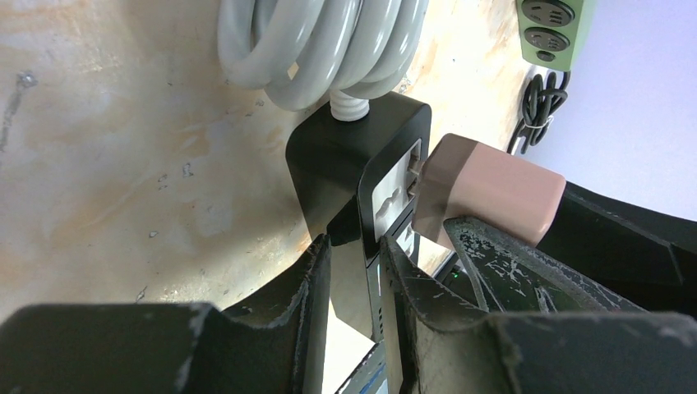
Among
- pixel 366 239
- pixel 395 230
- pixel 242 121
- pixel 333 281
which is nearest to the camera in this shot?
pixel 242 121

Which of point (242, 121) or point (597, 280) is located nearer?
point (242, 121)

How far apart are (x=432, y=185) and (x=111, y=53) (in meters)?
0.09

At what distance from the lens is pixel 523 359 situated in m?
0.03

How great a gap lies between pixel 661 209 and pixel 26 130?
76.1 centimetres

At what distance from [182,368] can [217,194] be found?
8.2 cm

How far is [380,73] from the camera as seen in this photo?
0.09 meters

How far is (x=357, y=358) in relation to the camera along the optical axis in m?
0.32

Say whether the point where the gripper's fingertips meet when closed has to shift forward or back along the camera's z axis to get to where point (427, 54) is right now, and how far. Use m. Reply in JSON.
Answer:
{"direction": "forward", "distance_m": 0.031}

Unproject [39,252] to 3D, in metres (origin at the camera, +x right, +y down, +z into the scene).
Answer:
(-0.066, 0.012, 0.073)

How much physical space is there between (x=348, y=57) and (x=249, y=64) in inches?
0.87

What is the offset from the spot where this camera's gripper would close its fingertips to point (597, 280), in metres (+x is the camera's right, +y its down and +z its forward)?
(0.103, 0.016, 0.000)

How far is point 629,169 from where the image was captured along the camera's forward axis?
1.897 feet

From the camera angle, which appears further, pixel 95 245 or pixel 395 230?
pixel 395 230

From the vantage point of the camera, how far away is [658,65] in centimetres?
50.4

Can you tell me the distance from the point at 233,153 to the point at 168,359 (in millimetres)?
81

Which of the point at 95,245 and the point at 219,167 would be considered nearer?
the point at 95,245

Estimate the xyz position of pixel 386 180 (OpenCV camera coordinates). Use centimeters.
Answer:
(1.1, -0.6, 12.5)

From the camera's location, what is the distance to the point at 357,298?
170 mm

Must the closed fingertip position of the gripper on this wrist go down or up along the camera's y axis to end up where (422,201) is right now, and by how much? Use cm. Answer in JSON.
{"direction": "up", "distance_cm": 1.8}

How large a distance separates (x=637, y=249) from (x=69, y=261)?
17.8 centimetres

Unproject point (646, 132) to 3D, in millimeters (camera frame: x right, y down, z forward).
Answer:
(453, -100, 544)

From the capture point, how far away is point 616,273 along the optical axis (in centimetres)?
14.4

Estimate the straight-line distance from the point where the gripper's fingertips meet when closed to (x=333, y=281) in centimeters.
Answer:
3.4

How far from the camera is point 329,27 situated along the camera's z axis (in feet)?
0.23

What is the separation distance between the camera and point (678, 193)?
1.814ft

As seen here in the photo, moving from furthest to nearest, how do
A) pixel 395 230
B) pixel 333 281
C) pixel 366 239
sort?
pixel 333 281, pixel 395 230, pixel 366 239
